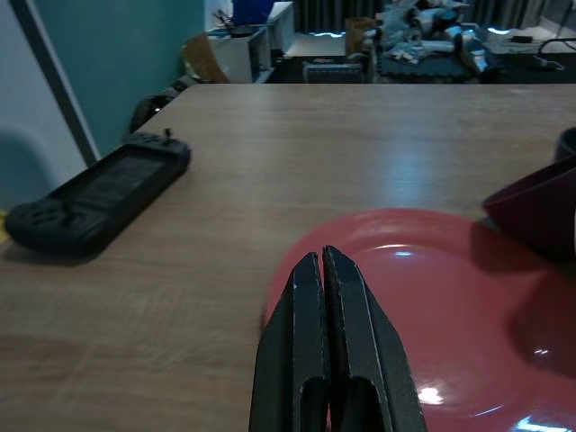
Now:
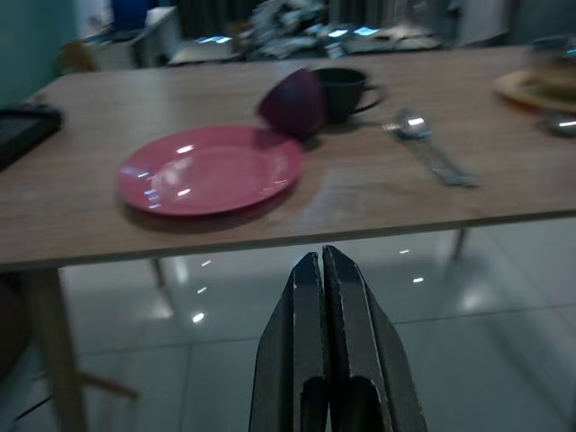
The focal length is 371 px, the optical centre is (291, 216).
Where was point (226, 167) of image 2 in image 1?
[425, 264]
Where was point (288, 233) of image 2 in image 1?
out of view
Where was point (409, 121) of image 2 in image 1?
out of view
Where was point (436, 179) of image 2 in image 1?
out of view
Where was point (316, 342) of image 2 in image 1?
on the gripper
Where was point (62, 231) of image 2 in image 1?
[203, 345]
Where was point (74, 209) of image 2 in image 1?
[217, 301]
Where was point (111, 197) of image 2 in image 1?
[263, 288]
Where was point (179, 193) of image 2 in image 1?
hidden
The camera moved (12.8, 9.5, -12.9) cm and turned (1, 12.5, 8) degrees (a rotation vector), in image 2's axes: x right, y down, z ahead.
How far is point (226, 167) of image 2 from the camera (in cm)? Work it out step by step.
In image 1: (425, 264)
Lens distortion: small
With the camera's turn undone = (425, 264) rotated by (-1, -12.5, -8) degrees = (345, 255)
Parallax in x = 345 - 226 = 119 px
Pixels from centre = 345 - 291 = 54 px
Depth = (focal length * move right - pixels from centre * move ahead) / parallax = (371 * 12.8 - 54 * (-12.9)) / 119 = (4748.8 - (-696.6)) / 119 = 5445.4 / 119 = 45.8 cm
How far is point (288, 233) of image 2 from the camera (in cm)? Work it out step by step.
In image 1: out of view, so can't triangulate
Depth by eye ~ 35.5 cm
